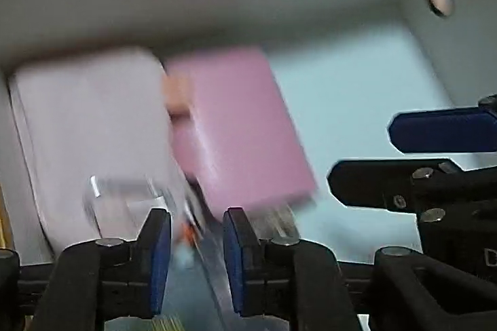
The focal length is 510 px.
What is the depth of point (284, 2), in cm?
31.2
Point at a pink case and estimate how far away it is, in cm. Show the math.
Position in the image: (235, 144)
Edges: (199, 52), (261, 208)
Apparent size = √((261 - 199)² + (208 - 52)²) = 168 px
Actual size ≈ 10.0 cm
Depth = focal length × actual size / apparent size = 510 × 10.0 / 168 = 30.4 cm
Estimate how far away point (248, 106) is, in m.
0.301
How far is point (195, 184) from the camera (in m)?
0.276
